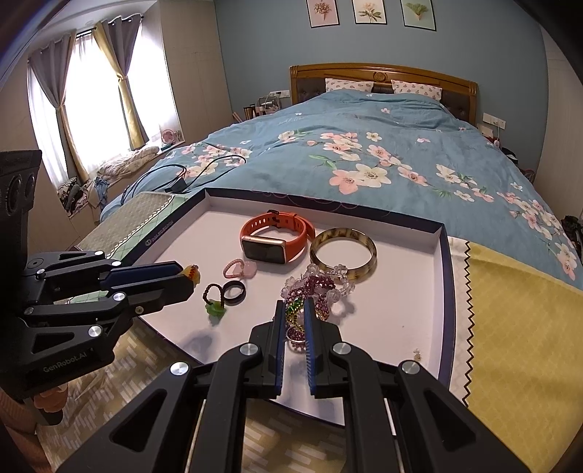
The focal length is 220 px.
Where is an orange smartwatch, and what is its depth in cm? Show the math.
Position in the image: (259, 248)
Opposite edges: (240, 231), (307, 242)
Size in pixels = sqrt((307 - 240)^2 + (242 - 231)^2) = 68 px
Real size: about 6.8 cm
Distance from the camera = focal length * real size / size in pixels = 220 * 6.8 / 68 = 22.0 cm
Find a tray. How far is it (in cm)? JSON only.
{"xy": [399, 314], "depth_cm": 15.6}
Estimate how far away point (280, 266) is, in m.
0.20
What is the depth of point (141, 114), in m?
1.67
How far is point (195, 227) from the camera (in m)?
0.27
